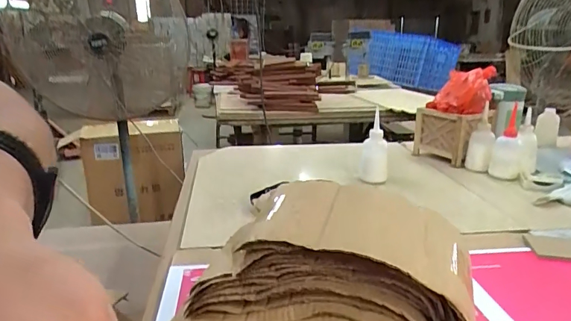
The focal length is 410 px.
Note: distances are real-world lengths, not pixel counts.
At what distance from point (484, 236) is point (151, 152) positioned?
1.462 meters

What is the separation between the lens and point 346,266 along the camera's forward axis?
39.1 centimetres

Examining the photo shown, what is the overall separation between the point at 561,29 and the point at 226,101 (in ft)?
4.819

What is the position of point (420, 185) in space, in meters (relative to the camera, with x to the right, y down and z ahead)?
(0.306, 0.057, 0.940)

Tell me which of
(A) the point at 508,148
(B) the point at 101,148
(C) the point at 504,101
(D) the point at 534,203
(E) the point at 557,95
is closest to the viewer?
(D) the point at 534,203

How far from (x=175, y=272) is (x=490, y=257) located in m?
0.459

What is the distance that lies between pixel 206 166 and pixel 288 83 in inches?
31.41

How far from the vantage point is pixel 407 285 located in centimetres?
38.6

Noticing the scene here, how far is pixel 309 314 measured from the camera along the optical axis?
39.1cm

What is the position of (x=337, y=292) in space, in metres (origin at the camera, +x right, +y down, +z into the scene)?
(0.049, 0.125, 0.392)

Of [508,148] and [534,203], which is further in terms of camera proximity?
[508,148]

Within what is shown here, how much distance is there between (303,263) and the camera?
39.8cm

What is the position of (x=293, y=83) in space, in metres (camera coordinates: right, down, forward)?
(0.034, -0.338, 1.811)

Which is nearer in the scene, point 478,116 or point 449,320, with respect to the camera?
point 449,320

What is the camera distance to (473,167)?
991mm

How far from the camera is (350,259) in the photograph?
0.389 meters

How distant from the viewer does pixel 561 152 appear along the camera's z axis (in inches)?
42.01

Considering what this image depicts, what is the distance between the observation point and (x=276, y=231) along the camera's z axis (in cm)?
39.1

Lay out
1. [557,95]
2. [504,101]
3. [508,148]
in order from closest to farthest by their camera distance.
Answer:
1. [508,148]
2. [504,101]
3. [557,95]

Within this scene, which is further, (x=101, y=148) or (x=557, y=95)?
(x=101, y=148)

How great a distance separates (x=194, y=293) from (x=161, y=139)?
157.5 cm

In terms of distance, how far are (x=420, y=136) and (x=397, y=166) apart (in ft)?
0.464

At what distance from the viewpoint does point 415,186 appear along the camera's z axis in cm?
93.0
